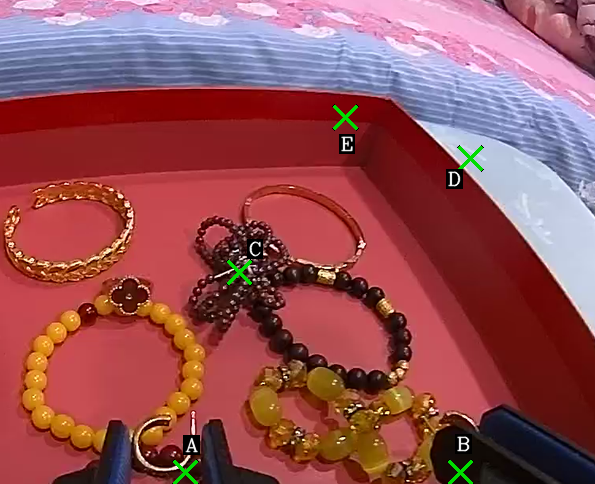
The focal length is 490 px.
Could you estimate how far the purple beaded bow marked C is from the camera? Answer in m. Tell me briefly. Approximately 0.190 m.
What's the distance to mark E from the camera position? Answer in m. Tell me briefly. 0.267 m from the camera.
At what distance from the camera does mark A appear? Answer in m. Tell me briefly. 0.133 m, roughly.
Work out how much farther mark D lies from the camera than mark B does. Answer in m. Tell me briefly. About 0.237 m further away.
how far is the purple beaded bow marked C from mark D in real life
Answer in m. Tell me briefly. About 0.241 m, straight-line.
